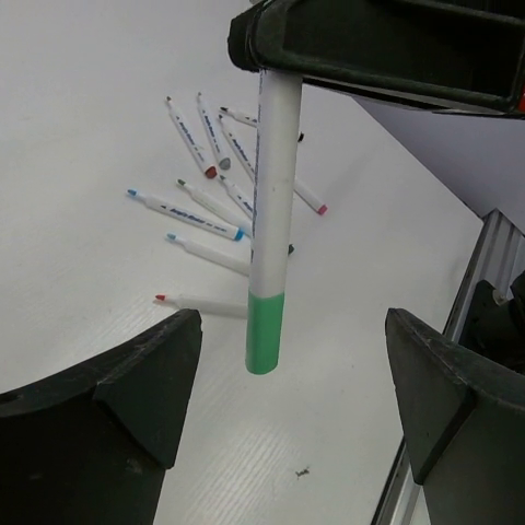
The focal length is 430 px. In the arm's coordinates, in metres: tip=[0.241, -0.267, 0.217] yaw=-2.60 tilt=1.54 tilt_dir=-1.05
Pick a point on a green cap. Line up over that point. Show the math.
Green cap: at (265, 334)
Where the gripper would land: (291, 316)
Offset right in the image ~ -0.007 m
Offset up in the image ~ -0.006 m
Image right, in the arm's axes = (cos(yaw), sin(yaw)) = (cos(-2.60), sin(-2.60)) = (-0.857, -0.516)
Image up, in the arm's axes = (-sin(yaw), cos(yaw)) = (0.516, -0.857)
Move = offset right * image right + offset up * image up = -0.007 * (-0.857, -0.516) + (-0.006) * (0.516, -0.857) = (0.003, 0.009) m
New position = tip + move = (0.241, -0.267) + (0.003, 0.009) = (0.244, -0.258) m
Length of the move = sqrt(0.003**2 + 0.009**2) = 0.009 m
Lined up before the move (within 0.02 m)? 0.009 < 0.02, so yes
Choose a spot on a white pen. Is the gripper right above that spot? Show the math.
White pen: at (271, 185)
Where the gripper would land: (291, 316)
Offset right in the image ~ -0.024 m
Offset up in the image ~ 0.022 m
Image right, in the arm's axes = (cos(yaw), sin(yaw)) = (cos(-2.60), sin(-2.60)) = (-0.857, -0.516)
Image up, in the arm's axes = (-sin(yaw), cos(yaw)) = (0.516, -0.857)
Move = offset right * image right + offset up * image up = -0.024 * (-0.857, -0.516) + 0.022 * (0.516, -0.857) = (0.032, -0.006) m
New position = tip + move = (0.241, -0.267) + (0.032, -0.006) = (0.273, -0.273) m
Length of the move = sqrt(0.032**2 + (-0.006)**2) = 0.033 m
Lined up (within 0.02 m)? 0.033 >= 0.02, so no
